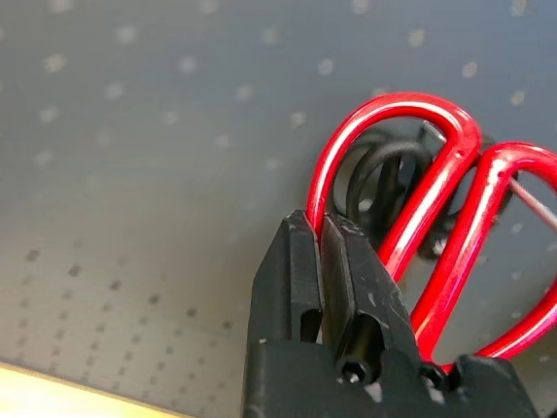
Of the spot at x=161, y=233 and the spot at x=425, y=10, the one farther from the camera is the spot at x=161, y=233.
Taking depth into account, the spot at x=364, y=116 and the spot at x=161, y=233 are 12 cm apart.
Ranking the spot at x=243, y=183 and the spot at x=285, y=330 by depth, the farther comes out as the spot at x=243, y=183.
The camera sees the spot at x=381, y=61 at a depth of 14 cm.
Looking through the camera, the spot at x=169, y=165 is about 17 cm away.
